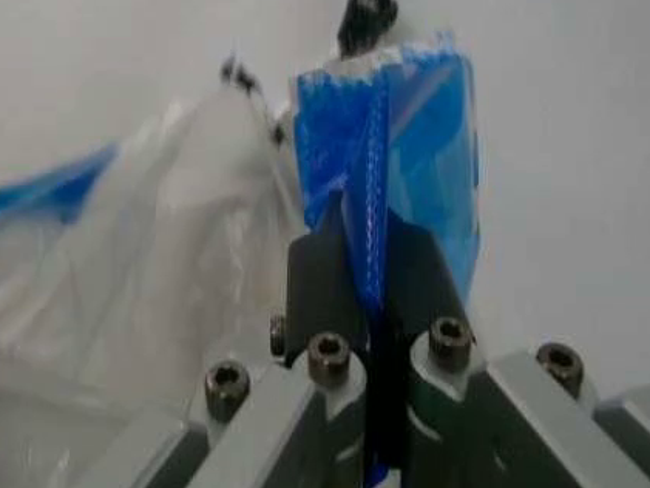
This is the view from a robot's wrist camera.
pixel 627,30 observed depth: 440 mm.
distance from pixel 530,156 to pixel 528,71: 59 mm.
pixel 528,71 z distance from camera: 464 mm.
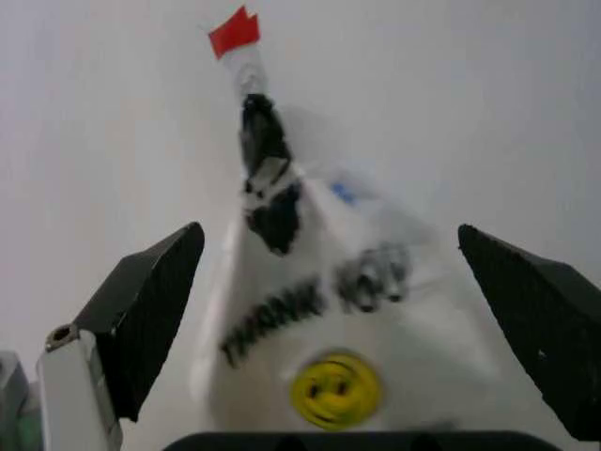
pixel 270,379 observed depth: 370 mm.
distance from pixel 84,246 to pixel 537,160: 556 mm.
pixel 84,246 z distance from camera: 427 mm.
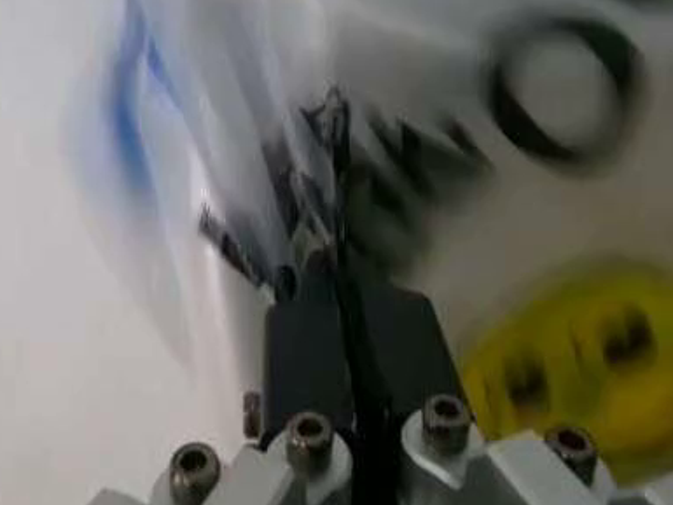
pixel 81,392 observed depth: 282 mm.
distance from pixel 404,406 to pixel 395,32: 125 mm.
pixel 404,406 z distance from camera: 97 mm.
